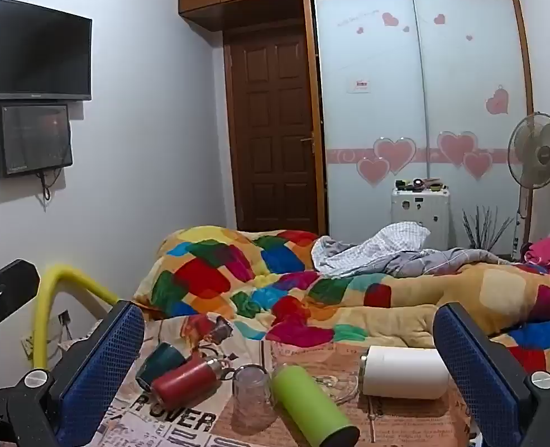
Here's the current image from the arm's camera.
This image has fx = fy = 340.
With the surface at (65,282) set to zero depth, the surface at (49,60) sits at -25 cm.
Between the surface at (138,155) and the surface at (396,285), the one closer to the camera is the surface at (396,285).
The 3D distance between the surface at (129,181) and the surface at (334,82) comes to 148 cm.
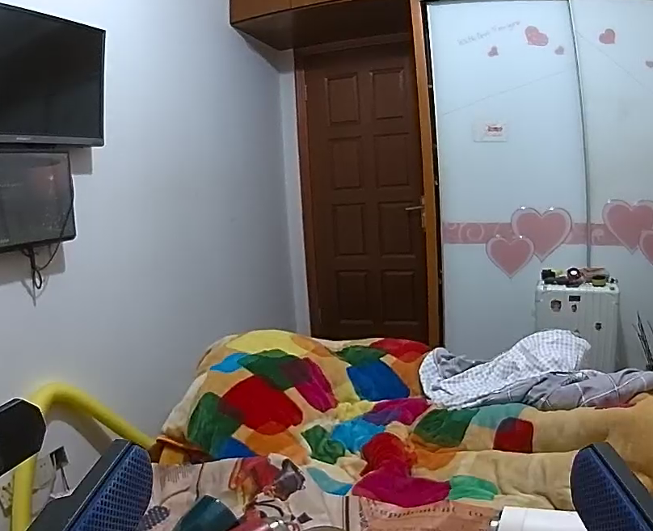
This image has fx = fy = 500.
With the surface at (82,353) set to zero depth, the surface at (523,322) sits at 65 cm.
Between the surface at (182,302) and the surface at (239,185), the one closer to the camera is the surface at (182,302).
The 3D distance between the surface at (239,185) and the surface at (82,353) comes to 138 cm.
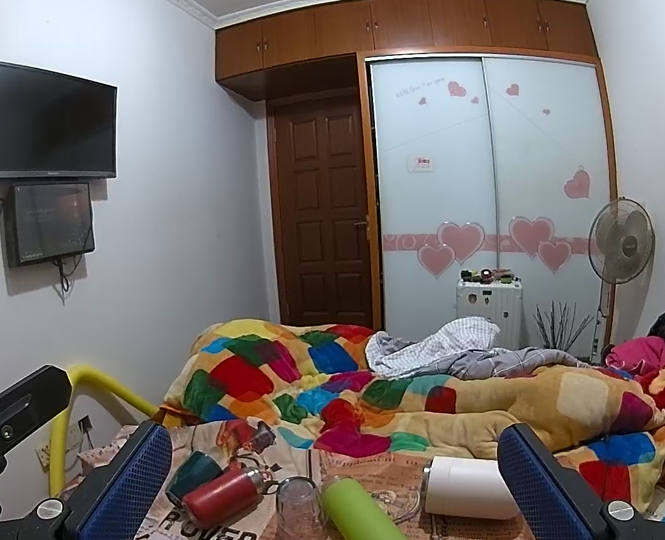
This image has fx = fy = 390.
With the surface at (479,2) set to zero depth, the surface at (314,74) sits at 61 cm.
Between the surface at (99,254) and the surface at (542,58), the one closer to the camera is the surface at (99,254).
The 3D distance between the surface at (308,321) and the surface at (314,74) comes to 196 cm.
